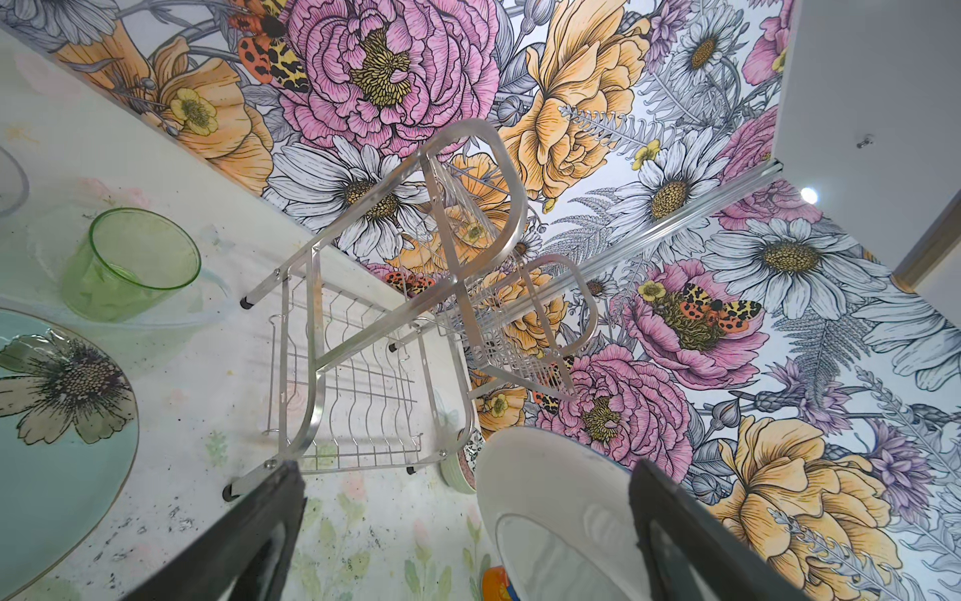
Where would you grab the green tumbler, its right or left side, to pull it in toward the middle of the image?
right
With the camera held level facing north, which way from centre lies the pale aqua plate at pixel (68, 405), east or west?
west
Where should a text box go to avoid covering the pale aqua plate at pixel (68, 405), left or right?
right
